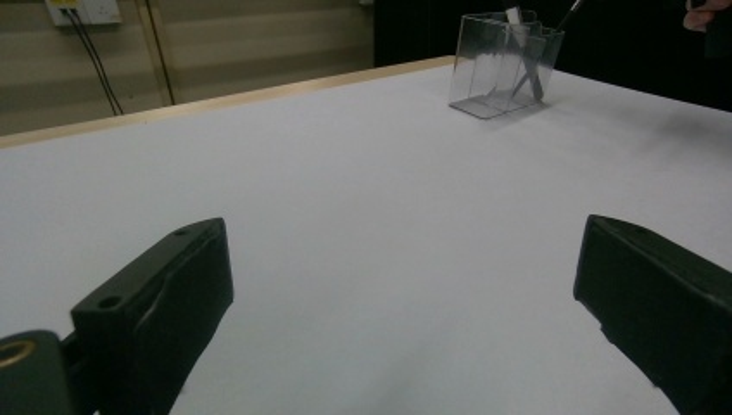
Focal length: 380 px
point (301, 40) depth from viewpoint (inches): 63.6
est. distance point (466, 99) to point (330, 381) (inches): 14.3
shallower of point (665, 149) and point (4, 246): point (4, 246)
